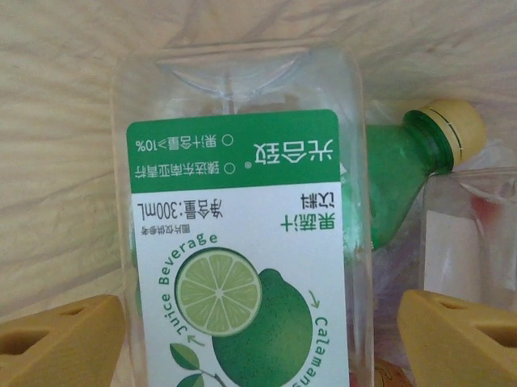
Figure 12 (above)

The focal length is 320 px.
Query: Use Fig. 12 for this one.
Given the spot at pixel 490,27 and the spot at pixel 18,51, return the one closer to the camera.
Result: the spot at pixel 490,27
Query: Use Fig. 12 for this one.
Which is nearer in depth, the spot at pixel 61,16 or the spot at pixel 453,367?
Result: the spot at pixel 453,367
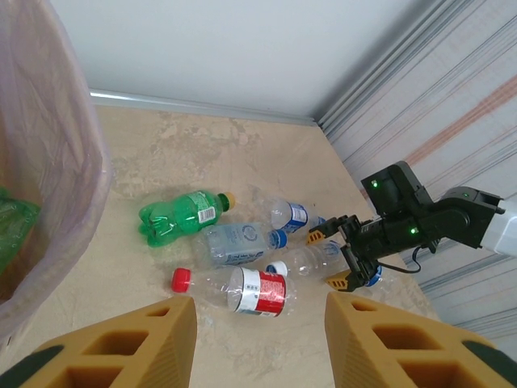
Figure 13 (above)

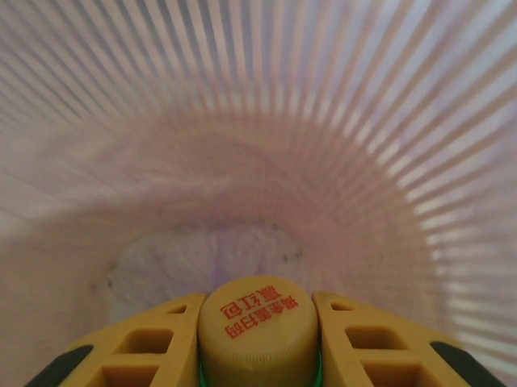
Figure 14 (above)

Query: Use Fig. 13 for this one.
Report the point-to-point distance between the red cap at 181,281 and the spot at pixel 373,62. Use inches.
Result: about 31.4in
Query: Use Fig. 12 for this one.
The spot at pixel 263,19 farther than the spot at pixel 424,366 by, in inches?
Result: about 4.1in
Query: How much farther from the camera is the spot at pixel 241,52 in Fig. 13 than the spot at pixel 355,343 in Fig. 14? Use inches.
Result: 25.0in
